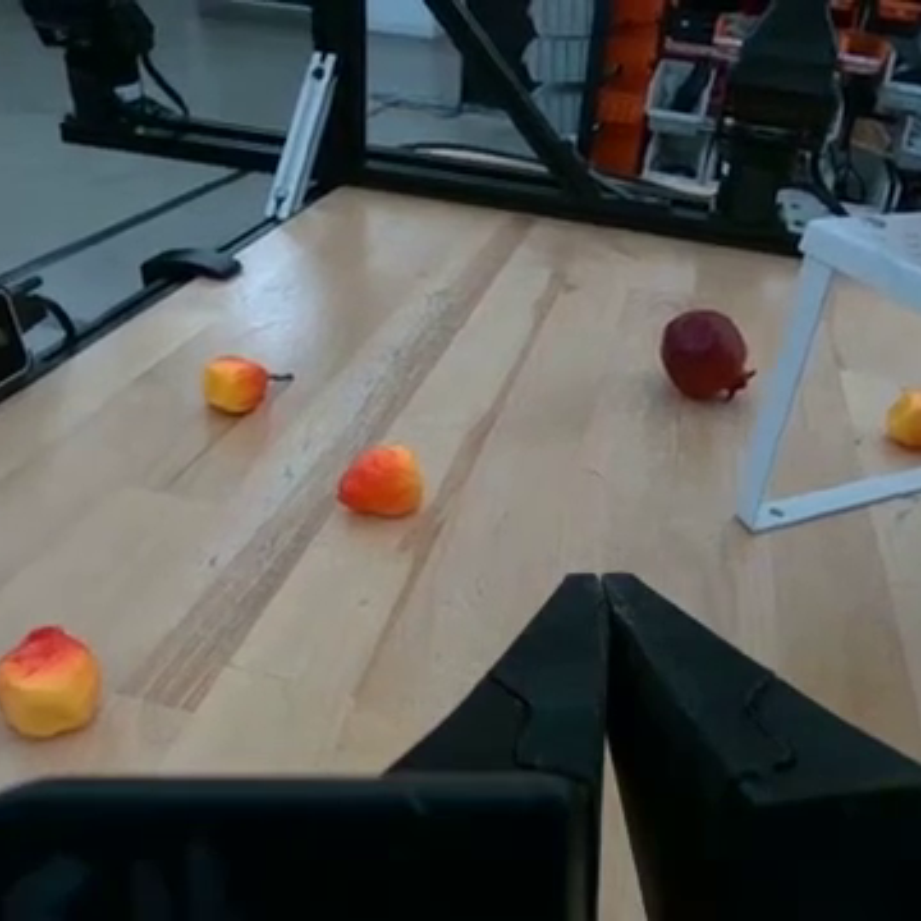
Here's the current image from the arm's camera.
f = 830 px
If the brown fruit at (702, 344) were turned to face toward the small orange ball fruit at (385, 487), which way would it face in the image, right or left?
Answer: left
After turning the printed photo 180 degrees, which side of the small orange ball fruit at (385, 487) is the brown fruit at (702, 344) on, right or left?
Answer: left
